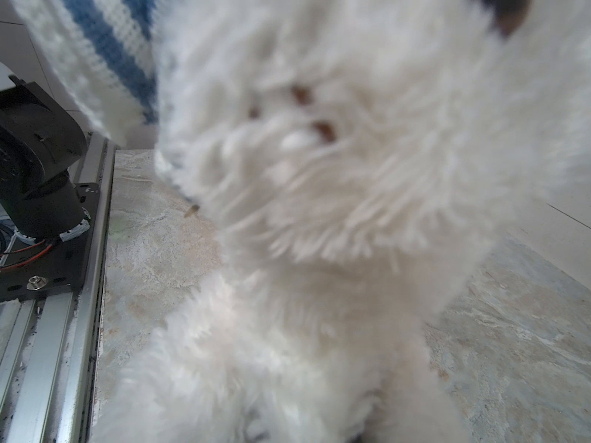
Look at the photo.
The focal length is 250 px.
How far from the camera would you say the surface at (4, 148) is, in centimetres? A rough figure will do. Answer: 24 centimetres
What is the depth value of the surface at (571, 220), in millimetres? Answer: 455 millimetres
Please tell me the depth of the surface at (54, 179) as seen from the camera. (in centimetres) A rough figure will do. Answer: 29 centimetres
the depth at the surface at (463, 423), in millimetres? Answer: 229 millimetres
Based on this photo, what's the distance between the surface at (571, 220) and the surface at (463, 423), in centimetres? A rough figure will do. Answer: 46 centimetres
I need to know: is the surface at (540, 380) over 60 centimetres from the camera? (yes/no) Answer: no
